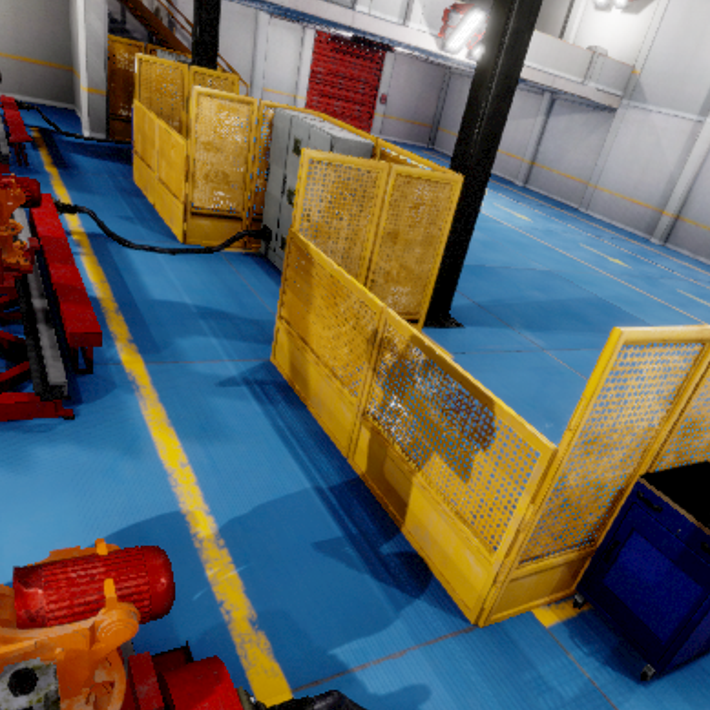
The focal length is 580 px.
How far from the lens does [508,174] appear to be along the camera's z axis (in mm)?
29189

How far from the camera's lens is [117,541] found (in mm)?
3923

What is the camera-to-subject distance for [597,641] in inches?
152

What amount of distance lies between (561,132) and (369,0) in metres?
12.0

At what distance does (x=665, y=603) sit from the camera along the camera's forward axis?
3499 millimetres

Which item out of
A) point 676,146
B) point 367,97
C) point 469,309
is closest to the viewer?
point 469,309

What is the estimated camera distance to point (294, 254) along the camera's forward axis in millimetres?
6226

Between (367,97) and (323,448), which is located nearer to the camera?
(323,448)

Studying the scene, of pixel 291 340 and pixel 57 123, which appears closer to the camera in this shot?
pixel 291 340

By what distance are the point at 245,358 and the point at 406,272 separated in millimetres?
2164

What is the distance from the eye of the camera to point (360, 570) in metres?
4.08

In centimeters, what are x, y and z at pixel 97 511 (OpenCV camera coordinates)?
(-183, 114, 414)

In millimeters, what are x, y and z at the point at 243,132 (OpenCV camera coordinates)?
(-1663, -3294, 9676)

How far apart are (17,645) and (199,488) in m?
2.64

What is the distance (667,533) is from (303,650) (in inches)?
94.8

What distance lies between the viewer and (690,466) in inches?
155

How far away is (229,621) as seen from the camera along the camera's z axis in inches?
137

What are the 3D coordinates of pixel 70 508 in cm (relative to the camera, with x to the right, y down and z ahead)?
(-201, 111, 412)

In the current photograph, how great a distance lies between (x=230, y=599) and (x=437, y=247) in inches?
194

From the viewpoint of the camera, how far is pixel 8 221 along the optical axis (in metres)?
6.68

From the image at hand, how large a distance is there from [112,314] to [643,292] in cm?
1216

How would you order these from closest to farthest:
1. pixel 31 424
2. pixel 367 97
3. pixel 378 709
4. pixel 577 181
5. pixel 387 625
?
pixel 378 709 < pixel 387 625 < pixel 31 424 < pixel 577 181 < pixel 367 97

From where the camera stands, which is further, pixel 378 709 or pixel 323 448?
pixel 323 448
